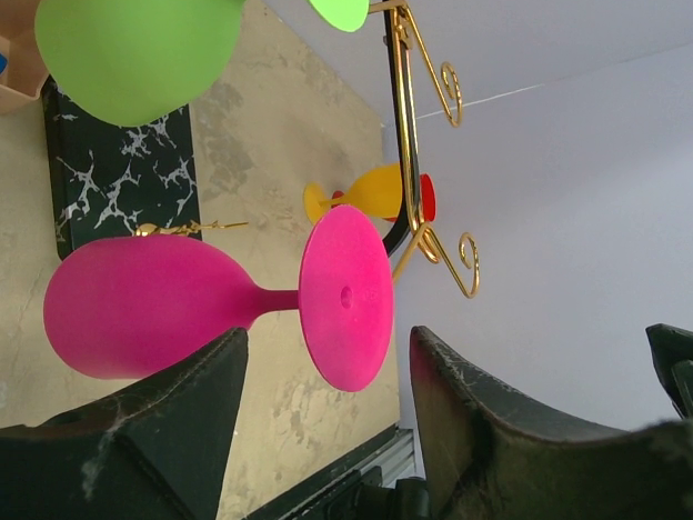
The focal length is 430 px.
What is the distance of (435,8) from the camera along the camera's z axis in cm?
69.7

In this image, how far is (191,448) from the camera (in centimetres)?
9.4

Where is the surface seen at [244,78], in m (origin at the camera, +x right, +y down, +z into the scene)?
(-0.139, -0.248, 0.590)

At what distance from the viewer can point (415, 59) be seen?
0.829m

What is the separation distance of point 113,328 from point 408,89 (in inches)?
8.69

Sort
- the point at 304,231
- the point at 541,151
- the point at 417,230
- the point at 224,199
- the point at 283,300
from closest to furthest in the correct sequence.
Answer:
the point at 283,300 < the point at 417,230 < the point at 224,199 < the point at 304,231 < the point at 541,151

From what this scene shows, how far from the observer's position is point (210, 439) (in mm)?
107

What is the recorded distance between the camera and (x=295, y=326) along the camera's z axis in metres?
0.630

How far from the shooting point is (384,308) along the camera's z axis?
0.201 metres

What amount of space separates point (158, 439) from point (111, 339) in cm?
15.1

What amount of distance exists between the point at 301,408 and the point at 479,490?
579 millimetres

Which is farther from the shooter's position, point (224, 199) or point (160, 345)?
point (224, 199)

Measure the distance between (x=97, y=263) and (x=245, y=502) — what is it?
1.306 ft

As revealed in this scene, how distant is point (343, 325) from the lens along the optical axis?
0.566 feet

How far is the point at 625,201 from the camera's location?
0.823 m

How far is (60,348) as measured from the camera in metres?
0.223

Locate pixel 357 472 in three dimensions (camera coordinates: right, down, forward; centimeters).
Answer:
(1.8, 36.1, 72.7)

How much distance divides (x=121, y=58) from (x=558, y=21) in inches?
30.24

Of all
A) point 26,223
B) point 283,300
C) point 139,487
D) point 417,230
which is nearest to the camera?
point 139,487

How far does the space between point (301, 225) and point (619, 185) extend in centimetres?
63.2

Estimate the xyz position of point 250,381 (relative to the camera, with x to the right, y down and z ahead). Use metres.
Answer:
(-0.118, 0.149, 0.530)

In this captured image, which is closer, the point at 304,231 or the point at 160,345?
the point at 160,345

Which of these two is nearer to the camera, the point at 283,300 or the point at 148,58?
the point at 283,300
